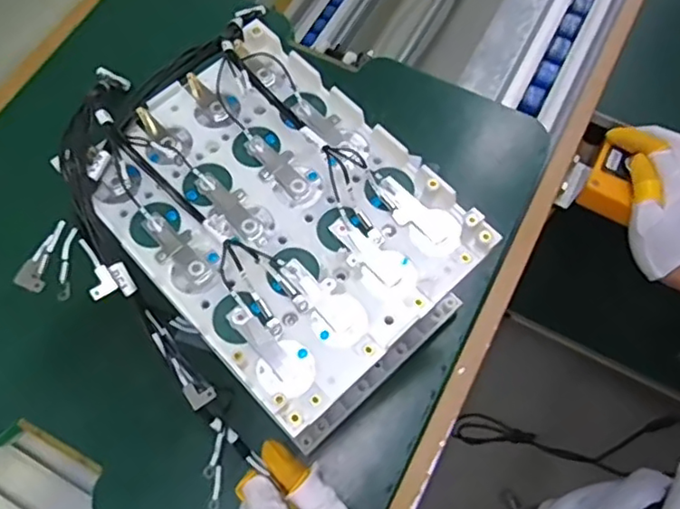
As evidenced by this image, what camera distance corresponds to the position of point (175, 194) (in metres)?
0.397

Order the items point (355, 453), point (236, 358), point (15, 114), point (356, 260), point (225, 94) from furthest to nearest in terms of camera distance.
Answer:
point (15, 114)
point (355, 453)
point (225, 94)
point (356, 260)
point (236, 358)

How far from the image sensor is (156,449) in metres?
0.490

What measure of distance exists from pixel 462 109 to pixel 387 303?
326 mm

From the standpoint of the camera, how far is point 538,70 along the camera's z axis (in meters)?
0.679

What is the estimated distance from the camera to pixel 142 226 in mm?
395

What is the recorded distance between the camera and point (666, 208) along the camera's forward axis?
1.833ft

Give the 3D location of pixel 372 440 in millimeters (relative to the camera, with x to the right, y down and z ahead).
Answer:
(26, 148, 487)

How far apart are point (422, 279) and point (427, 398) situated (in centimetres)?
16.2

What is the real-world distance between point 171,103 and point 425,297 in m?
0.225

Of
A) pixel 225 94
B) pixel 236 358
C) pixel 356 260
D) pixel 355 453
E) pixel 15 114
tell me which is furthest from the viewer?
pixel 15 114

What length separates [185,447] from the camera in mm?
491

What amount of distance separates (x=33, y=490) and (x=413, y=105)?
21.33 inches

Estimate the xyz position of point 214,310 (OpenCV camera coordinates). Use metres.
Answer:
(-0.077, 0.034, 0.374)

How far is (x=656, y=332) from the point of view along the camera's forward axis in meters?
1.162

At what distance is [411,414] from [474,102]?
0.323 metres

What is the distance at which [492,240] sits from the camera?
1.252ft

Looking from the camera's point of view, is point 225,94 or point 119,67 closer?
point 225,94

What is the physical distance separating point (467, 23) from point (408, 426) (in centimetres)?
154.8

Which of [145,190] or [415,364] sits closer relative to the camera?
[145,190]

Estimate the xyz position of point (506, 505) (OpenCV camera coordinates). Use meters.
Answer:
(0.349, 0.526, 1.283)

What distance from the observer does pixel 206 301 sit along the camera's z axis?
37.7 centimetres

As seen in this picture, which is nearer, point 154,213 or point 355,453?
point 154,213
